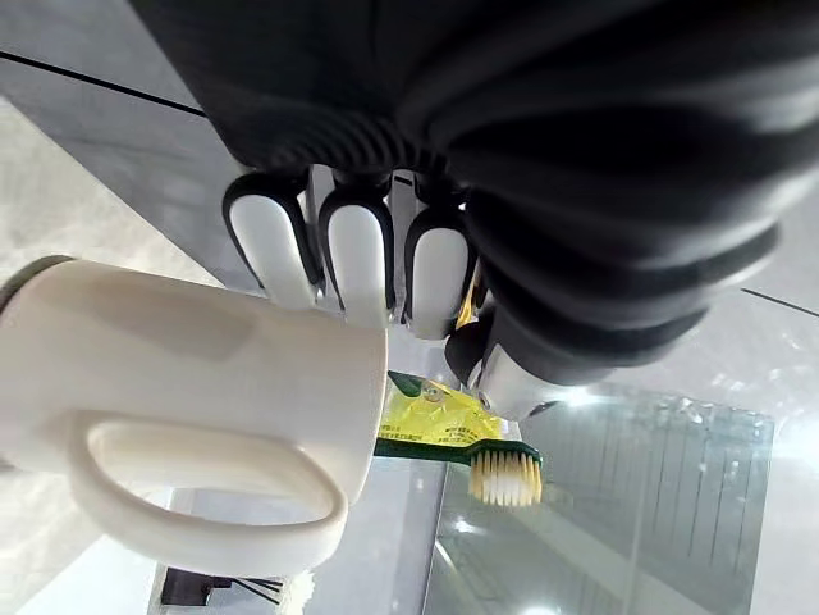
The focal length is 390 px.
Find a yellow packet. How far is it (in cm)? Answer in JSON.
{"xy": [425, 410], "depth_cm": 18.5}
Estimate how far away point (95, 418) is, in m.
0.113
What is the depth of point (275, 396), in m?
0.121
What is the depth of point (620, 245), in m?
0.057
